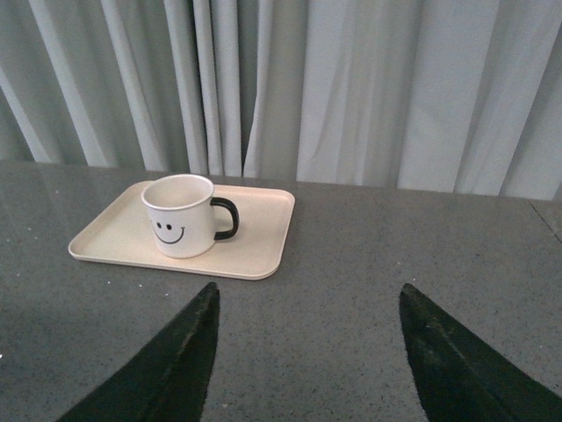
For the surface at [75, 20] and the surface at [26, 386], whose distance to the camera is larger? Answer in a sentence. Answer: Of the pair the surface at [75, 20] and the surface at [26, 386], the one farther out is the surface at [75, 20].
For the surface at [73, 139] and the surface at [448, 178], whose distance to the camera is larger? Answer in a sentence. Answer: Of the pair the surface at [73, 139] and the surface at [448, 178], the one farther out is the surface at [73, 139].
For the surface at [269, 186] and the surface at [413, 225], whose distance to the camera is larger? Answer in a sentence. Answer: Of the pair the surface at [269, 186] and the surface at [413, 225], the one farther out is the surface at [269, 186].
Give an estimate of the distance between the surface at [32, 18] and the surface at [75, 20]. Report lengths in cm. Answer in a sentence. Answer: The vector from the surface at [32, 18] to the surface at [75, 20] has a length of 8.7 centimeters.
